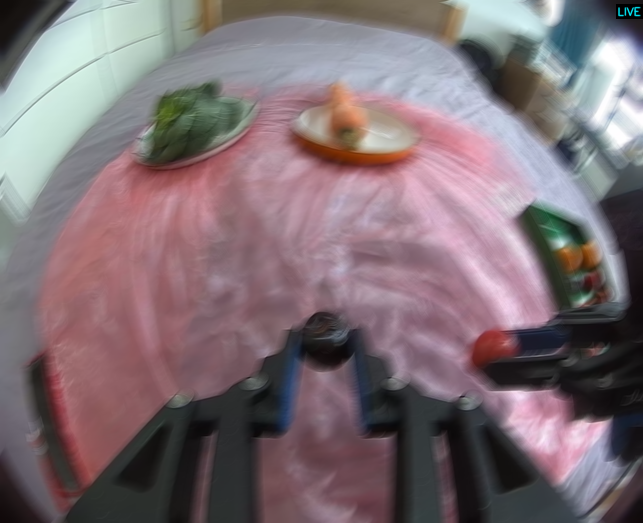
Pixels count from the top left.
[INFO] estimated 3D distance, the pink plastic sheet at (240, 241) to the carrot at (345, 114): 197mm
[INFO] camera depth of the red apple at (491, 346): 111mm
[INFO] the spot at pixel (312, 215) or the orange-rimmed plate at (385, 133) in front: the spot at pixel (312, 215)
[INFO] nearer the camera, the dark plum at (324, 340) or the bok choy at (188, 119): the dark plum
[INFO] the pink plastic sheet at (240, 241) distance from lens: 198mm
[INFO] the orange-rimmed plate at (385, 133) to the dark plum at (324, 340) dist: 324mm
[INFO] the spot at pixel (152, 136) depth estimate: 221mm
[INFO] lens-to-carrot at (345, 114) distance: 253mm
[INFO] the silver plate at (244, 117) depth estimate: 289mm
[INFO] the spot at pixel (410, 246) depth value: 203mm
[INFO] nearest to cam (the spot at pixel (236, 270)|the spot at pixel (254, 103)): the spot at pixel (236, 270)
